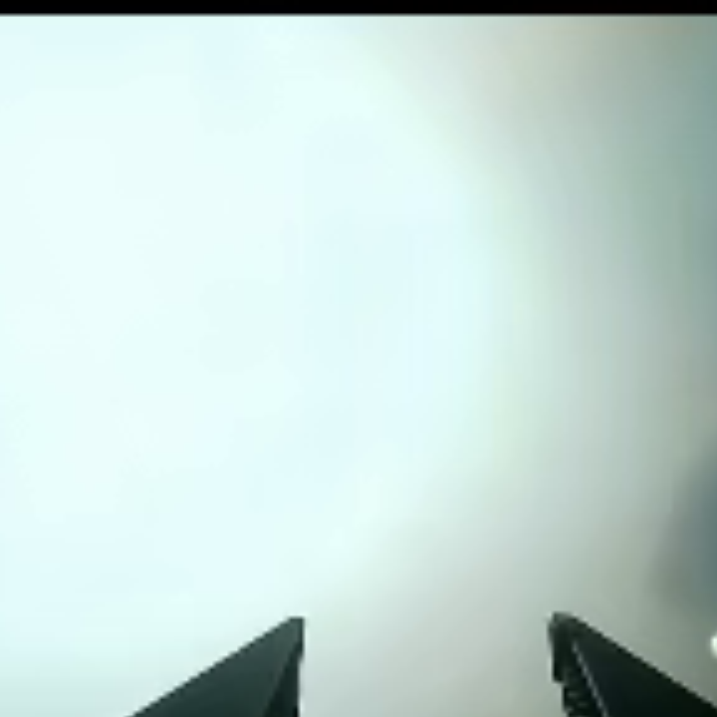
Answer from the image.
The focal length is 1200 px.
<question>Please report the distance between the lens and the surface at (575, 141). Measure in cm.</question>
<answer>32.8 cm or so.</answer>
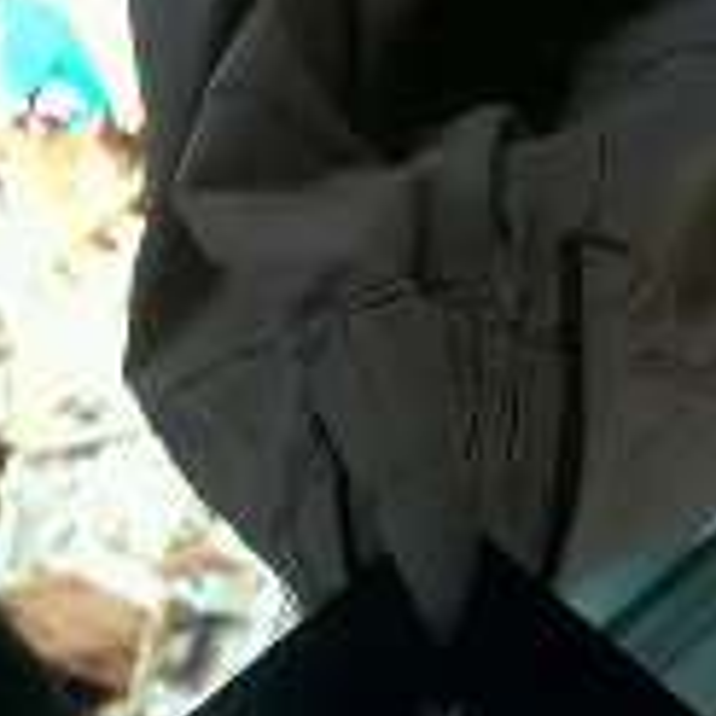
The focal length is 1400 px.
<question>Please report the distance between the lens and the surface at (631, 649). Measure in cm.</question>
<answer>49.0 cm or so.</answer>
